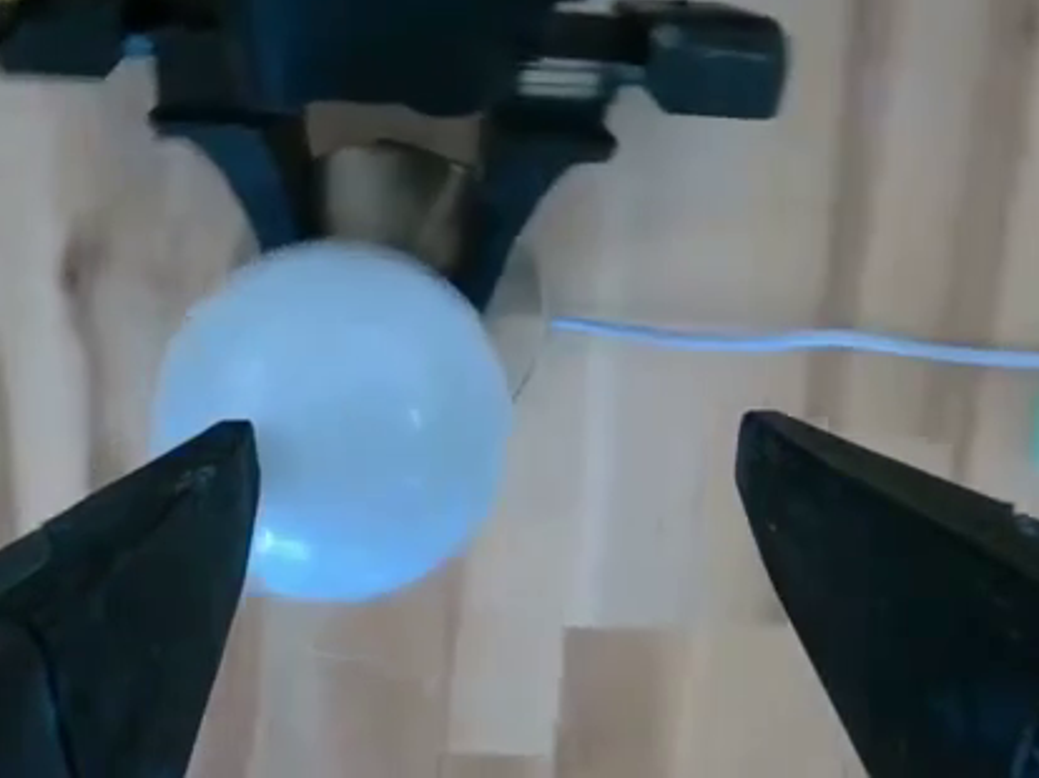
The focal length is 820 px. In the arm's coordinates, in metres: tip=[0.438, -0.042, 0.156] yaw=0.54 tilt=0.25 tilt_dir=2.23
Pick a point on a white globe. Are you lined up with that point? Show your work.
White globe: at (335, 350)
Spot straight below the gripper: (491, 415)
Error right in the picture ≈ -0.026 m
Error up in the picture ≈ 0.012 m
Picture right, in the arm's axes = (cos(yaw), sin(yaw)) = (cos(0.54), sin(0.54)) = (0.858, 0.514)
Picture up, in the arm's axes = (-sin(yaw), cos(yaw)) = (-0.514, 0.858)
Move = error right × picture right + error up × picture up = -0.026 × (0.858, 0.514) + 0.012 × (-0.514, 0.858) = (-0.028, -0.003) m
Goal = tip + move = (0.438, -0.042) + (-0.028, -0.003) = (0.410, -0.045) m
Distance to move = √((-0.028)² + (-0.003)²) = 0.028 m
Lined up (within 0.02 m)? 0.028 ≥ 0.02, so no
